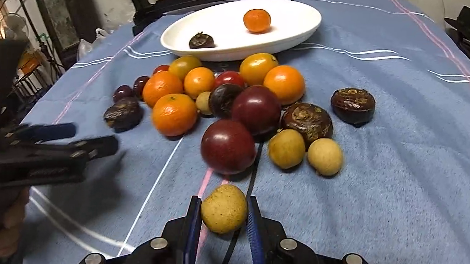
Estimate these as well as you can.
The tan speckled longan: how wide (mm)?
27 millimeters
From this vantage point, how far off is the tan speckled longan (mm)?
109 millimeters
